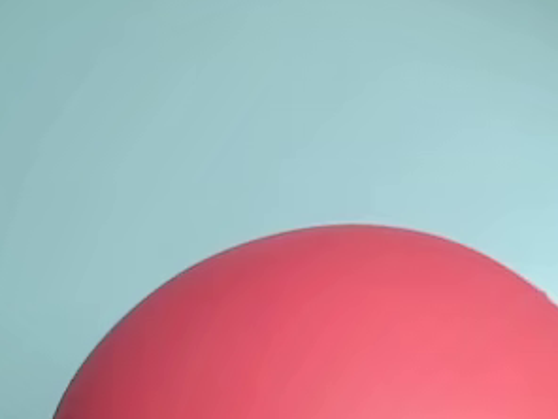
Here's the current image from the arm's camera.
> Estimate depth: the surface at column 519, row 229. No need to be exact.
about 32 cm
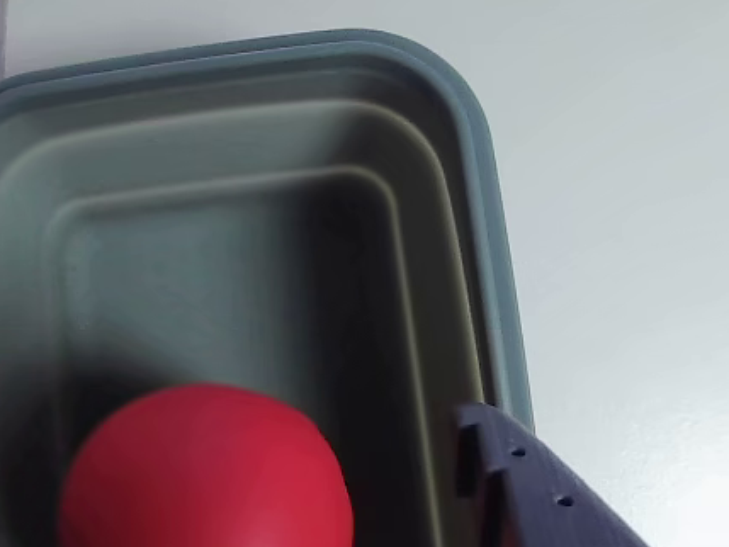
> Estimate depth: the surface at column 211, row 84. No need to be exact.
about 19 cm
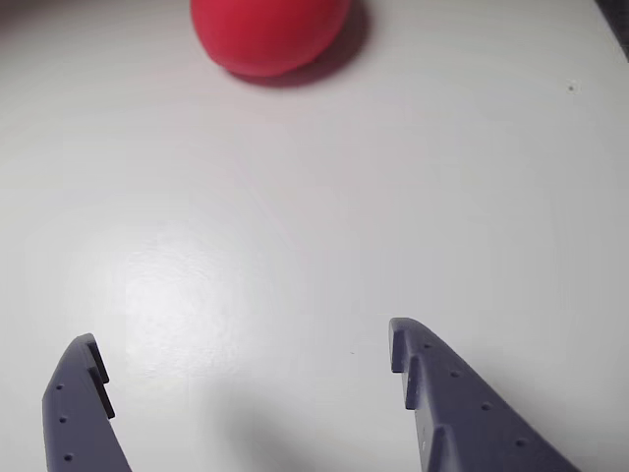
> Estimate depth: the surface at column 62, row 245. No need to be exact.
about 20 cm
